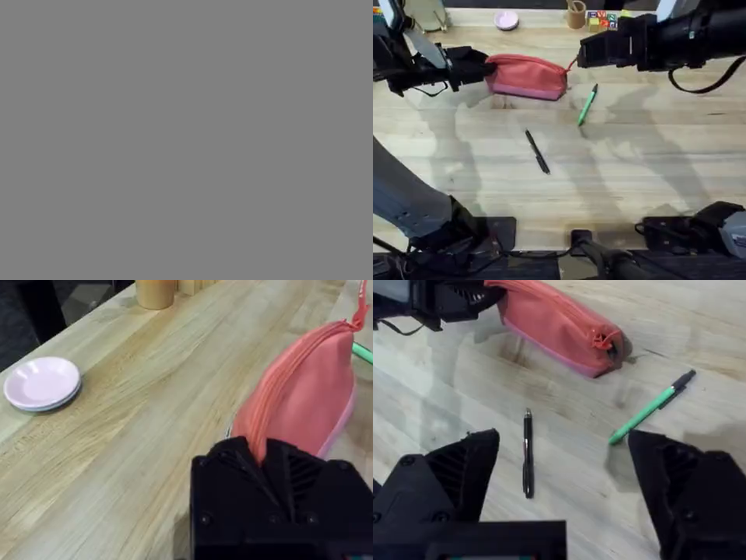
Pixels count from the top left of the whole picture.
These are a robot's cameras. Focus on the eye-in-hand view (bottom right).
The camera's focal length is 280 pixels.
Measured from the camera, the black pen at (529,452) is 46 centimeters away.
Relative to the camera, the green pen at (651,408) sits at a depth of 38 centimeters.
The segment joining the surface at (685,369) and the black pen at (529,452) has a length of 26 centimeters.
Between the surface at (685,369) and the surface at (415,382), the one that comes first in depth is the surface at (685,369).
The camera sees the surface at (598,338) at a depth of 34 centimeters.
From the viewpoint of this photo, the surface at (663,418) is 38 centimeters away.
